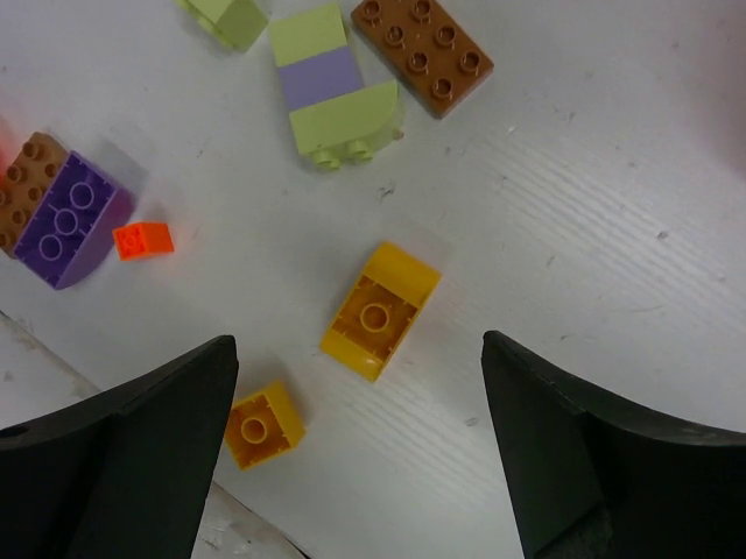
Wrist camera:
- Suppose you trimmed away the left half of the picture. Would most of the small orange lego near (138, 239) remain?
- no
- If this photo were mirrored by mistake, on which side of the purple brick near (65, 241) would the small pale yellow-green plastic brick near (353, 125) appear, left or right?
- left
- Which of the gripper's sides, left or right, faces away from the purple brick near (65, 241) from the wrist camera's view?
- right
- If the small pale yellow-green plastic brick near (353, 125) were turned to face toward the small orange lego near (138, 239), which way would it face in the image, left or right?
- left
